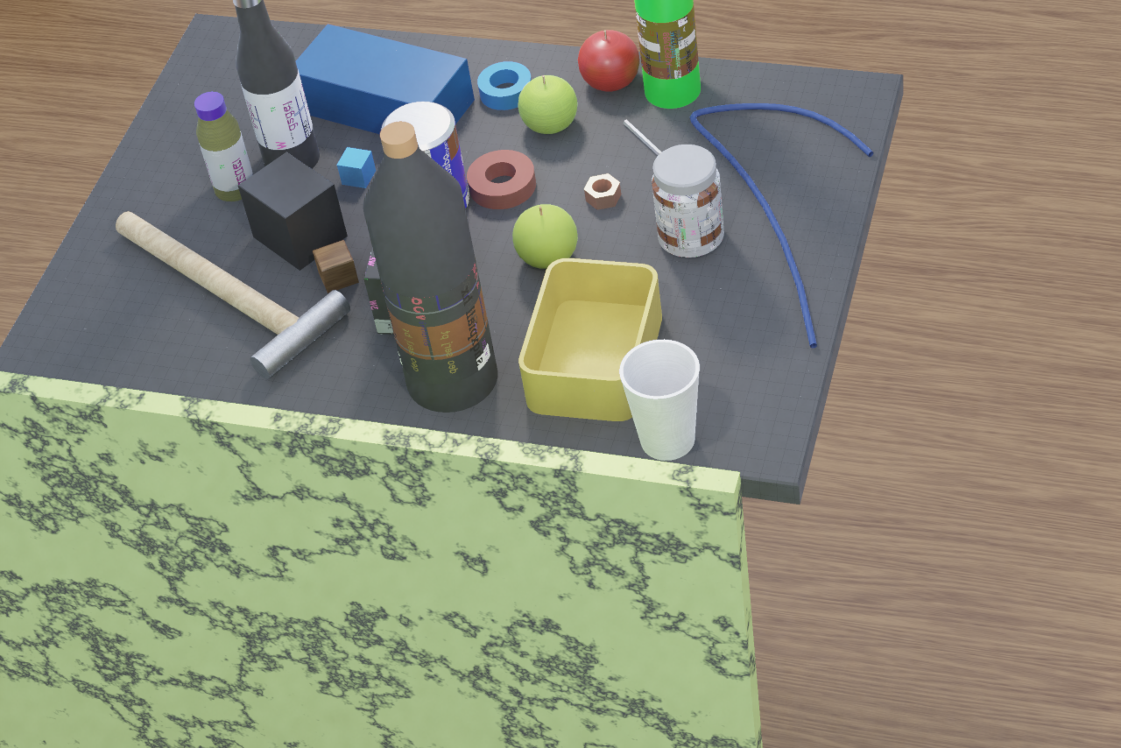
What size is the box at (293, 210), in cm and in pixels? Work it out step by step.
Physical size: about 9.8 cm
Edges: (263, 168), (320, 247)
Size in the image = sqrt((320 - 263)^2 + (247 - 168)^2) = 97 px
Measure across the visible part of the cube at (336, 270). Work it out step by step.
Physical size: about 4.3 cm
Edges: (329, 245), (342, 287)
Size in the image = sqrt((342 - 329)^2 + (287 - 245)^2) = 44 px
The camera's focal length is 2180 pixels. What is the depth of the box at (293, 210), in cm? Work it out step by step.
Depth = focal length * physical size / size in the image = 2180 * 9.8 / 97 = 220.2 cm
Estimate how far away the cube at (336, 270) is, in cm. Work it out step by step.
Depth = focal length * physical size / size in the image = 2180 * 4.3 / 44 = 213.0 cm
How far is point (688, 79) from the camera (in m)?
2.282
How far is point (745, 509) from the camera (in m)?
2.997
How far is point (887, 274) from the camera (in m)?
3.267
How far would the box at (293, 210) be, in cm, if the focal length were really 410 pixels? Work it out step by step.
Depth = focal length * physical size / size in the image = 410 * 9.8 / 97 = 41.4 cm
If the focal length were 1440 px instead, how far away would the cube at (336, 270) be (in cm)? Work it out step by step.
Depth = focal length * physical size / size in the image = 1440 * 4.3 / 44 = 140.7 cm
